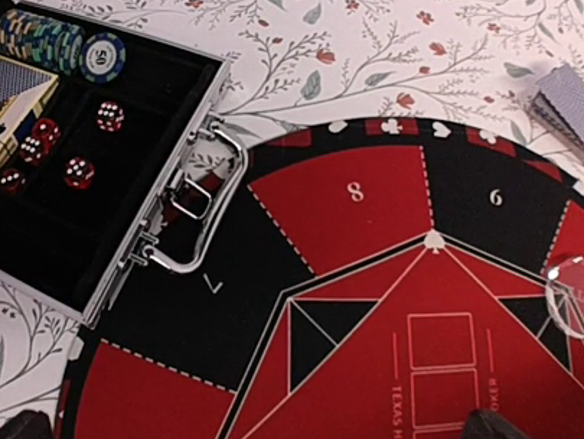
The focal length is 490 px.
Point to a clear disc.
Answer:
(578, 295)

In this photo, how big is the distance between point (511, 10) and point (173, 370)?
458 millimetres

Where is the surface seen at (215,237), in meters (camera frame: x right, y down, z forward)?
(-0.049, 0.012, 0.312)

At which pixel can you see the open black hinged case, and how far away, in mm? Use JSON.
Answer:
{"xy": [176, 100], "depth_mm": 334}

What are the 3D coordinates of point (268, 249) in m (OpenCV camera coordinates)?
(-0.015, 0.019, 0.314)

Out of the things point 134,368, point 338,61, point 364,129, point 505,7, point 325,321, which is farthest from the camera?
point 505,7

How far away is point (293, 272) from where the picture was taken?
309 mm

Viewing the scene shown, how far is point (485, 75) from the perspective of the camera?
0.401 metres

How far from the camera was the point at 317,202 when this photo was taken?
0.331 metres

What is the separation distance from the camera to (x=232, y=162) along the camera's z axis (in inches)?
13.08

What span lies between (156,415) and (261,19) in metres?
0.318

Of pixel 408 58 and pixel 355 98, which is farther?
pixel 408 58

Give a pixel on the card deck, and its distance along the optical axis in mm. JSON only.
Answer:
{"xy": [577, 114], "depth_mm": 364}

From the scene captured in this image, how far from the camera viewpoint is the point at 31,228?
0.284m

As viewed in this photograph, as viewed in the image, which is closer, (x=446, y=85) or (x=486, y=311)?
(x=486, y=311)

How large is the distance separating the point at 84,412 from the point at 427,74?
36.0 centimetres

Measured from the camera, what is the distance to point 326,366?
28.8 centimetres

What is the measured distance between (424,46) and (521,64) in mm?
101

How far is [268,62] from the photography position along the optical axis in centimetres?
37.7

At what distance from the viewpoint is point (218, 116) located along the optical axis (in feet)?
1.110
